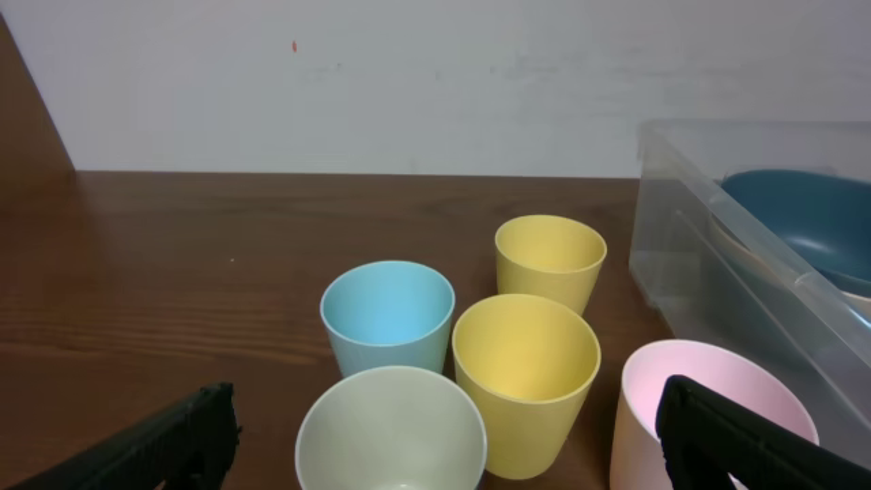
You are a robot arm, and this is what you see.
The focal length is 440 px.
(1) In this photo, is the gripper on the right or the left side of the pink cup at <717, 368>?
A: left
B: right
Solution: A: left
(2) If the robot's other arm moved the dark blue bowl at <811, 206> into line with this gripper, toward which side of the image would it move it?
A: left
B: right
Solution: A: left
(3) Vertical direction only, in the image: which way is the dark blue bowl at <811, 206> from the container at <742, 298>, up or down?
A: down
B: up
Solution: B: up
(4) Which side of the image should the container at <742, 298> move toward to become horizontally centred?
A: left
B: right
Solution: A: left
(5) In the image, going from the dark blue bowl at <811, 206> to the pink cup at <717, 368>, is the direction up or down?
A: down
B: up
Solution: A: down
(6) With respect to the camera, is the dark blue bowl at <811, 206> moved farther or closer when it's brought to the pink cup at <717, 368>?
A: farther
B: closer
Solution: B: closer
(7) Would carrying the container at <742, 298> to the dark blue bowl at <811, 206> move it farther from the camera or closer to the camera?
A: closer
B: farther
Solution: B: farther
